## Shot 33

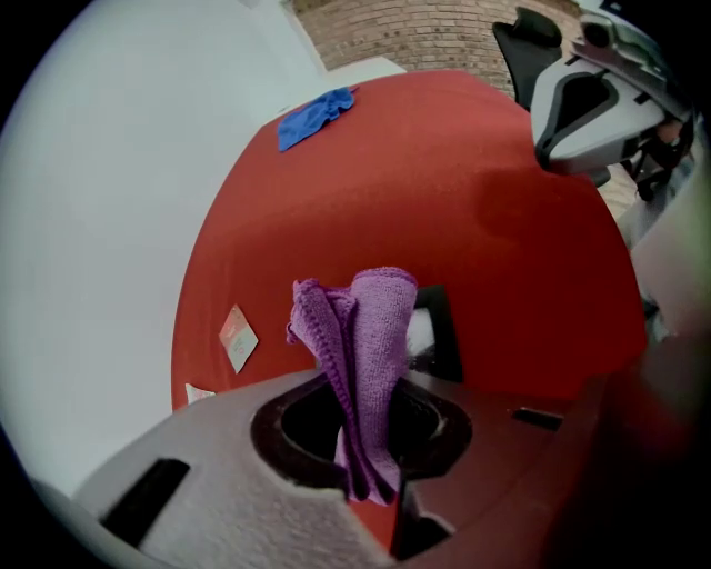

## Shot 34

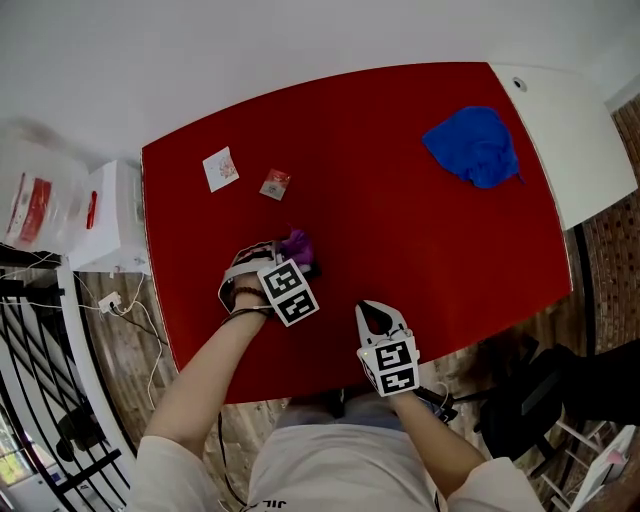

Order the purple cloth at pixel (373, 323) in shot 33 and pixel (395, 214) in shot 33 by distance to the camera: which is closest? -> the purple cloth at pixel (373, 323) in shot 33
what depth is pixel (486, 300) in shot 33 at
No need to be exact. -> approx. 12 cm
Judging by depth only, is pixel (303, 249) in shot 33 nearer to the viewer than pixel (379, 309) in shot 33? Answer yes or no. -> no
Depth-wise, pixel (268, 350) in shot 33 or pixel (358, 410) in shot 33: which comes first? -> pixel (358, 410) in shot 33
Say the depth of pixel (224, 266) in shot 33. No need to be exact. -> approx. 24 cm
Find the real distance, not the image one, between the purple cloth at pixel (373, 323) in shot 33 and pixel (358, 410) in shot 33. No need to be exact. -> approx. 4 cm
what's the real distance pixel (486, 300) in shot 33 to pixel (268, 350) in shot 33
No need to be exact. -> approx. 22 cm
